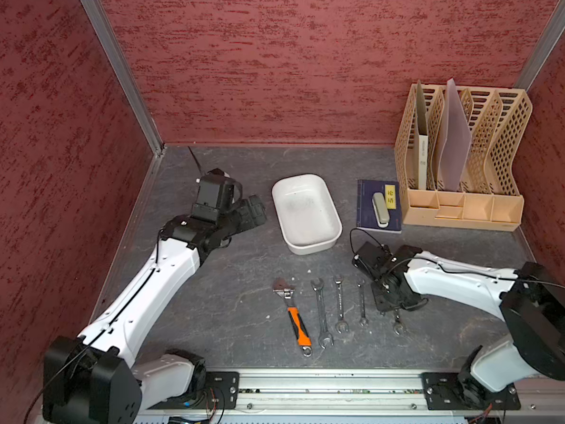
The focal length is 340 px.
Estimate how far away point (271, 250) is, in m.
0.972
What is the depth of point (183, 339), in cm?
82.4
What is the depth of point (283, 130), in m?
1.219
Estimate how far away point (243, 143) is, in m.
1.264
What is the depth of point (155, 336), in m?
0.829
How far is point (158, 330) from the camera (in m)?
0.838
